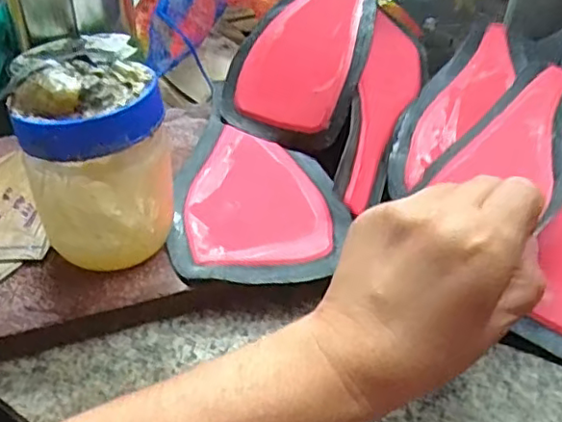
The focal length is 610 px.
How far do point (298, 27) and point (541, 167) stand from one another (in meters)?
0.19

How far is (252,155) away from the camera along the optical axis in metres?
0.42

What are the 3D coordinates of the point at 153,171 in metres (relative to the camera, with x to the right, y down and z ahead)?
(-0.065, -0.020, 0.309)

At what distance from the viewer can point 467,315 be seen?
0.820 ft

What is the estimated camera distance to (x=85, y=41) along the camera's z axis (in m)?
0.49

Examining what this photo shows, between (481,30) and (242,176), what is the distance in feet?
0.82

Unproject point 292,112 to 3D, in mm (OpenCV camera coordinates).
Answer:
(7, -68, 420)

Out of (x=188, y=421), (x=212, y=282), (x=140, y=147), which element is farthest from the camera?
(x=212, y=282)

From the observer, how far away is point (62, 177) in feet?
0.96

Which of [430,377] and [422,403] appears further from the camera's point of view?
[422,403]

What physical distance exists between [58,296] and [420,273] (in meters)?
0.19

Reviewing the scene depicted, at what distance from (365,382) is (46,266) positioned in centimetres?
19.5

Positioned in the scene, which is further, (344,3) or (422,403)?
(344,3)

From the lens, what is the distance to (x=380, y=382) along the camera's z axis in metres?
0.25

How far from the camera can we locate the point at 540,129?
0.38 metres

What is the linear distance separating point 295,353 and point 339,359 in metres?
0.02

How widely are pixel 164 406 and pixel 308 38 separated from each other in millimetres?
280

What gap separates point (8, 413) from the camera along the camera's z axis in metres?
0.30

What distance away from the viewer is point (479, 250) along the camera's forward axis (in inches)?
9.74

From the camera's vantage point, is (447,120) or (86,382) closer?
(86,382)

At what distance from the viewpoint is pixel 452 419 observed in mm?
310

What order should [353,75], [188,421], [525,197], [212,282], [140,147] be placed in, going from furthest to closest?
[353,75]
[212,282]
[140,147]
[525,197]
[188,421]

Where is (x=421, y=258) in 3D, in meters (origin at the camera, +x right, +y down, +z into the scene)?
(0.058, 0.020, 0.254)
